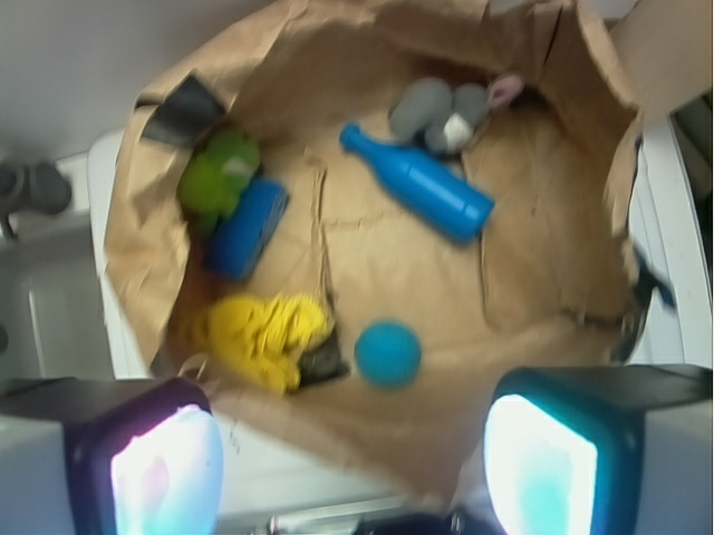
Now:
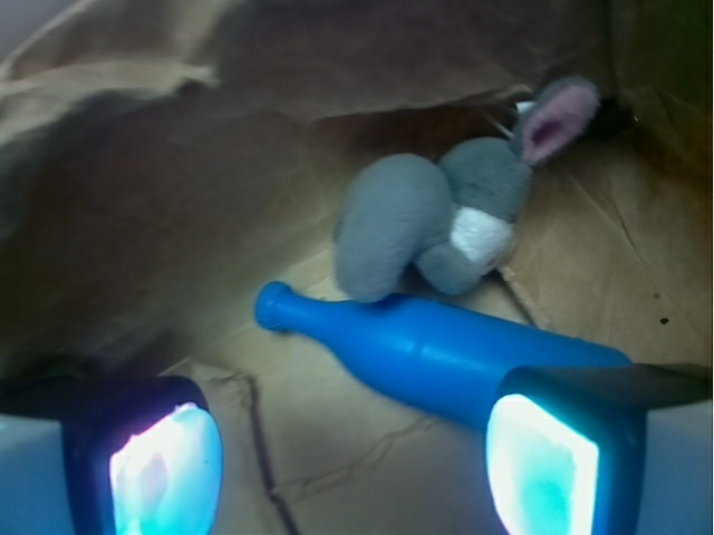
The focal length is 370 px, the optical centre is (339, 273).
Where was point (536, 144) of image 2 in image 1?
[494, 97]
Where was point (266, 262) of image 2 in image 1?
[349, 111]
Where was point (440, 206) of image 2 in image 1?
[443, 109]
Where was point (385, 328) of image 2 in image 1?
[400, 156]
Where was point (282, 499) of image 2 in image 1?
[324, 224]
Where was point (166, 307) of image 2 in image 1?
[291, 116]
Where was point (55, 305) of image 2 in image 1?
[252, 93]
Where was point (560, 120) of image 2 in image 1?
[505, 89]
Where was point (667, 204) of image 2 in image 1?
[560, 154]
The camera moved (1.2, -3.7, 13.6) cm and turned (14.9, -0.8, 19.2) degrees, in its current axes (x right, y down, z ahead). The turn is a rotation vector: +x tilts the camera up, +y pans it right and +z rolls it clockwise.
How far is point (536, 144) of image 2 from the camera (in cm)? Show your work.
Same point in image 1: (494, 97)
Lens distortion: small
Corrected for the turn = (494, 97) rotated by (-14.9, 0.8, -19.2) degrees = (439, 165)
Disparity in x = 439 - 536 = -97 px
Pixels from centre = 439 - 339 = 100 px
Depth = (focal length · move right - pixels from centre · move ahead) / disparity = (370 · 1.2 - 100 · 13.6) / (-97) = (444 - 1360) / (-97) = -916 / (-97) = 9.4 cm
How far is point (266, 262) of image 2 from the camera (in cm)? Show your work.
Same point in image 1: (349, 111)
Lens distortion: small
Corrected for the turn = (349, 111) rotated by (-14.9, 0.8, -19.2) degrees = (319, 219)
Disparity in x = 319 - 266 = 53 px
Pixels from centre = 319 - 339 = -20 px
Depth = (focal length · move right - pixels from centre · move ahead) / disparity = (370 · 1.2 - (-20) · 13.6) / 53 = (444 - (-272)) / 53 = 716 / 53 = 13.5 cm
